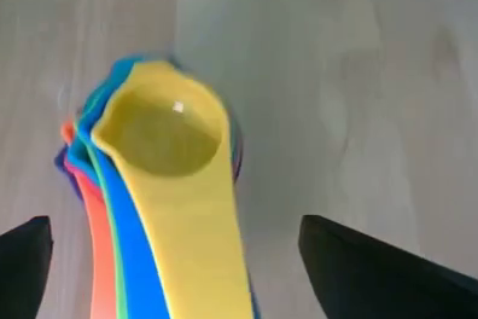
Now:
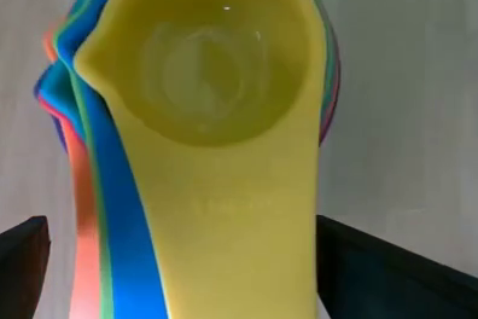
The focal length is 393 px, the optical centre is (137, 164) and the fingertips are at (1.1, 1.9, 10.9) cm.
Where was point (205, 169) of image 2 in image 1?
[173, 190]
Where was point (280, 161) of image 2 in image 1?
[208, 184]
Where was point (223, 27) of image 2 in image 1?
[173, 117]
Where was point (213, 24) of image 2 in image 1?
[166, 115]
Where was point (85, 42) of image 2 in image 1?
[96, 125]
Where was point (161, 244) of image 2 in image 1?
[152, 232]
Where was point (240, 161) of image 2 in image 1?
[187, 185]
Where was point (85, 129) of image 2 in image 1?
[98, 177]
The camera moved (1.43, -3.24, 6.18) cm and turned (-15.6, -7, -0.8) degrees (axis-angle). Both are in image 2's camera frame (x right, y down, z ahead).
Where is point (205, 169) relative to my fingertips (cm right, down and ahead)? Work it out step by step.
Same point in image 1: (173, 190)
Lens distortion: small
Without the rotation = (173, 190) rotated by (15.6, 7, 0.8) degrees = (224, 82)
Disparity in y = 82 − 169 = -87 px
Pixels from centre = 82 − 164 = -82 px
Depth = (focal length × move down − pixels from centre × move ahead) ÷ disparity = (393 × (-3.24) − (-82) × 6.18) ÷ (-87) = (-1273.32 − (-506.76)) ÷ (-87) = -766.56 ÷ (-87) = 8.8 cm
Right of the camera = (x − centre x) × depth ÷ focal length = (205 − 137) × 8.8 ÷ 393 = 1.5 cm
Down from the camera = (y − centre y) × depth ÷ focal length = (169 − 164) × 8.8 ÷ 393 = 0.1 cm
Offset = (right, down, depth) − fingertips = (1.5, 0.1, 8.8) − (1.1, 1.9, 10.9) = (0.4, -1.8, -2.1) cm
Between the fingers? no
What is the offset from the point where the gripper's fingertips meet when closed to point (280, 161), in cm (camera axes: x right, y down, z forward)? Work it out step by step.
Same point in image 1: (208, 184)
Lens distortion: small
Without the rotation = (208, 184) rotated by (15.6, 7, 0.8) degrees = (262, 76)
Disparity in y = 76 − 161 = -85 px
Pixels from centre = 76 − 164 = -88 px
Depth = (focal length × move down − pixels from centre × move ahead) ÷ disparity = (393 × (-3.24) − (-88) × 6.18) ÷ (-85) = (-1273.32 − (-543.84)) ÷ (-85) = -729.48 ÷ (-85) = 8.6 cm
Right of the camera = (x − centre x) × depth ÷ focal length = (280 − 137) × 8.6 ÷ 393 = 3.1 cm
Down from the camera = (y − centre y) × depth ÷ focal length = (161 − 164) × 8.6 ÷ 393 = -0.1 cm
Offset = (right, down, depth) − fingertips = (3.1, -0.1, 8.6) − (1.1, 1.9, 10.9) = (2.0, -2.0, -2.3) cm
Between the fingers? no
